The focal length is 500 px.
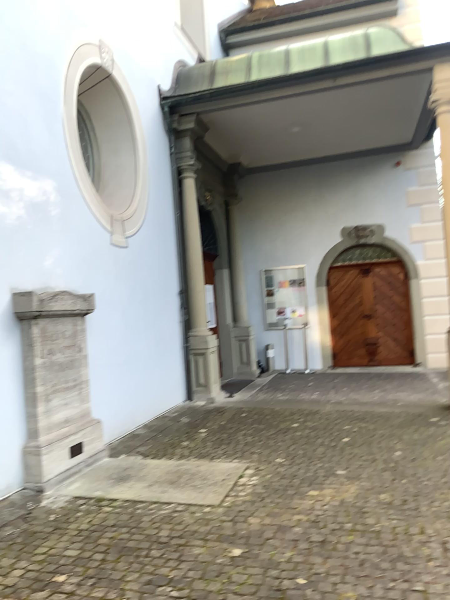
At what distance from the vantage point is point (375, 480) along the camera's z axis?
3758 millimetres

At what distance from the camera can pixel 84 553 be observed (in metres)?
2.90

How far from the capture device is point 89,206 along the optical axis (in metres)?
4.89

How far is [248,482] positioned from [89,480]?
1.33 m

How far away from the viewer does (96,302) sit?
16.0 ft

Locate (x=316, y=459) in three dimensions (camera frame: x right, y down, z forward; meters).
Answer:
(0.80, 1.44, 4.32)

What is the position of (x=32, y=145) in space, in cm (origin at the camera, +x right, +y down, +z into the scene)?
(-164, -127, 426)

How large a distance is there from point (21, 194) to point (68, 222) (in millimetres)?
592

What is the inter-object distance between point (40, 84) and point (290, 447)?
12.9ft

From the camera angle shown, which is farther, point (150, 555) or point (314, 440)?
point (314, 440)

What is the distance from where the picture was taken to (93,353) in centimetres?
466

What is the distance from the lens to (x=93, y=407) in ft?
14.8

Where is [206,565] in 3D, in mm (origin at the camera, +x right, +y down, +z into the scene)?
(-93, 1433, 2627)

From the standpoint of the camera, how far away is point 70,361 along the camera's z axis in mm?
4309

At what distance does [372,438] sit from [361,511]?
1.72 metres

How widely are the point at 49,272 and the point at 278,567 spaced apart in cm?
297

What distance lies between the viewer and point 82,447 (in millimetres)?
4188

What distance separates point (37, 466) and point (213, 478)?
1.38 meters

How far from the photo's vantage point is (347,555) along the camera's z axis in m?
2.65
